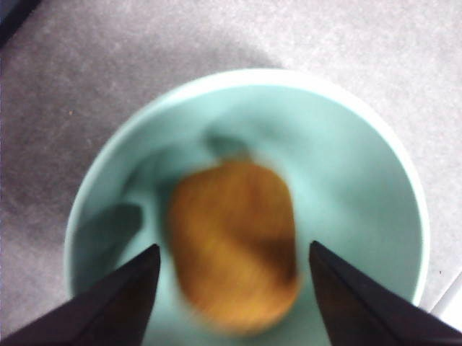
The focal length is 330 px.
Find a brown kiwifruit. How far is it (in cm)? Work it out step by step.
Location: (232, 242)
Endpoints: (171, 254), (294, 240)
Size in pixels = √((294 − 171)² + (254 − 240)²) = 124 px
True size ≈ 4.3 cm
Distance = focal length × true size / size in pixels = 330 × 4.3 / 124 = 11.4 cm
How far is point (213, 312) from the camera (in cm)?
10.5
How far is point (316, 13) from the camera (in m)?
0.161
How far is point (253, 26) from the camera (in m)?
0.156
